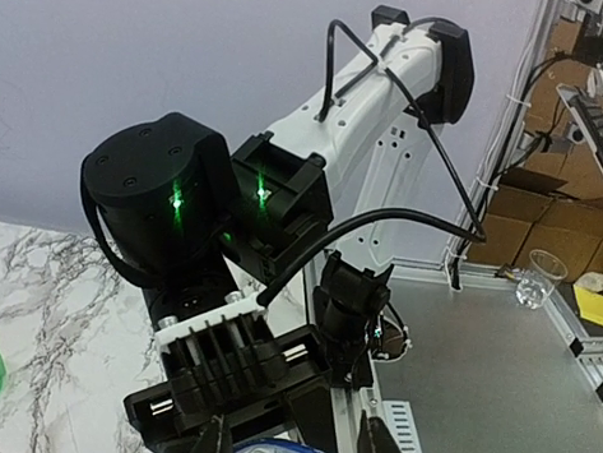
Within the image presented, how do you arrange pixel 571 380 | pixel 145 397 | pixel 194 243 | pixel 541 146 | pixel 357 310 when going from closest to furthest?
1. pixel 145 397
2. pixel 194 243
3. pixel 357 310
4. pixel 571 380
5. pixel 541 146

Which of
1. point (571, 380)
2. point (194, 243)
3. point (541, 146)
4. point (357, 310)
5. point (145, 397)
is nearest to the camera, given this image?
point (145, 397)

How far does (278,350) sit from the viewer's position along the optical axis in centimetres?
17.5

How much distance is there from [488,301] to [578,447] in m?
0.33

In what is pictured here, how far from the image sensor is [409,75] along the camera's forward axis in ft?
1.07

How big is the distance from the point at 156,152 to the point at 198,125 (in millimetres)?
25

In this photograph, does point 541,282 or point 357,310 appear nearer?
point 357,310

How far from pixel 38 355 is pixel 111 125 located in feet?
1.26

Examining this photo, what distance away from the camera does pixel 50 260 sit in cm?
61.0

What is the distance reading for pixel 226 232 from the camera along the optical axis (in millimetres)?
234

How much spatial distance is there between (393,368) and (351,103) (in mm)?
415

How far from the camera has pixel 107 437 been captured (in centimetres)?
39.9

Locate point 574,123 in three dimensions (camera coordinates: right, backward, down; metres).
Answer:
(0.547, -0.727, -0.203)

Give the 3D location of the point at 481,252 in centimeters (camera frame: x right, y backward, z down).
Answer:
(98.7, -222.6, 14.3)

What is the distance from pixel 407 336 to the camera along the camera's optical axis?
2.099ft

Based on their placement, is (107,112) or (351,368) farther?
(107,112)

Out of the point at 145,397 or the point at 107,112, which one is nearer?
the point at 145,397

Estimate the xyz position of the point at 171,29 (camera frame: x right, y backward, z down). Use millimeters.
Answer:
(-195, -580, -294)

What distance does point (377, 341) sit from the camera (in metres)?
0.63

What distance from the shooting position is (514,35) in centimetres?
59.5

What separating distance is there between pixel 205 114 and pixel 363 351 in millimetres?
430

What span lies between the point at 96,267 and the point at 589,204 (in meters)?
2.47

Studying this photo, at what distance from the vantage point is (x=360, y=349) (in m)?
0.58
